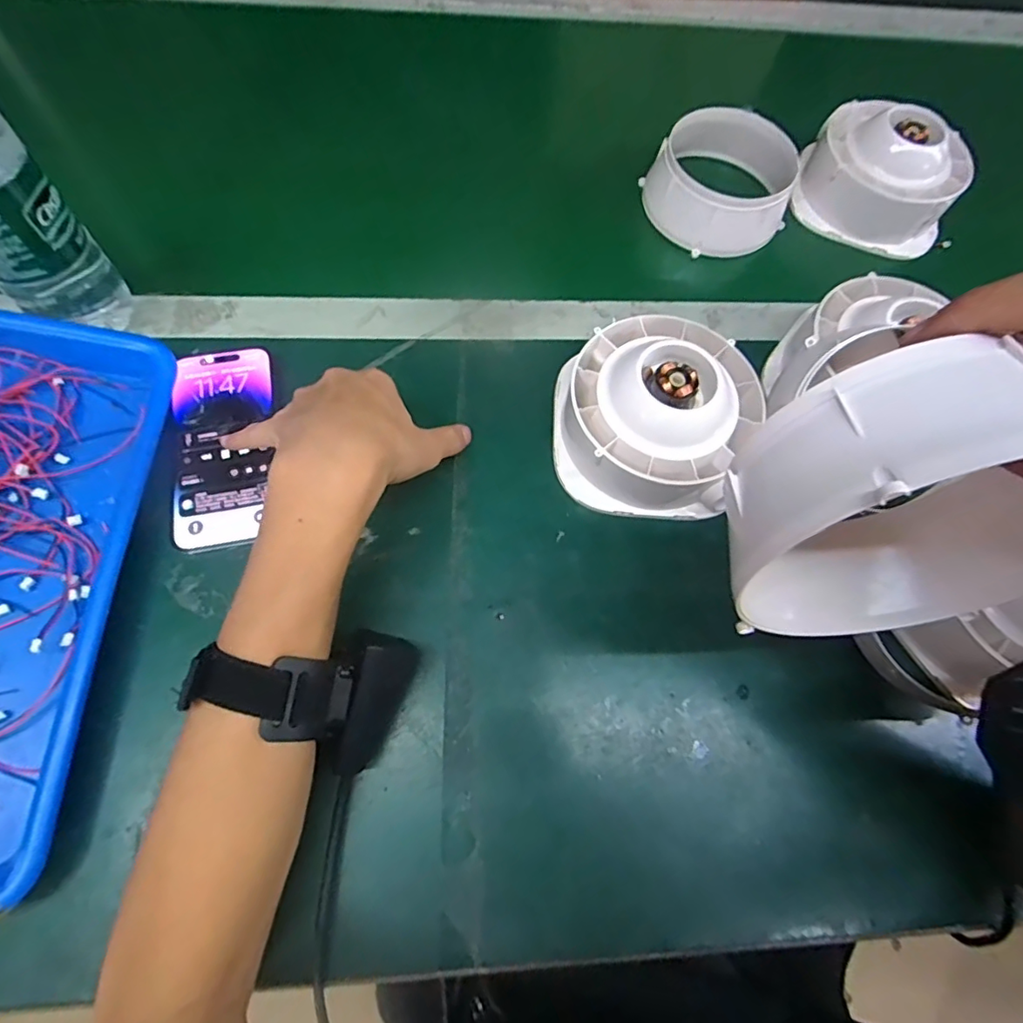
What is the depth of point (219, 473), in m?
0.359
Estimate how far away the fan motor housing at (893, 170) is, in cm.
49.9
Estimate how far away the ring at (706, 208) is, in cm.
48.7
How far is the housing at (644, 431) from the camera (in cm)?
36.8
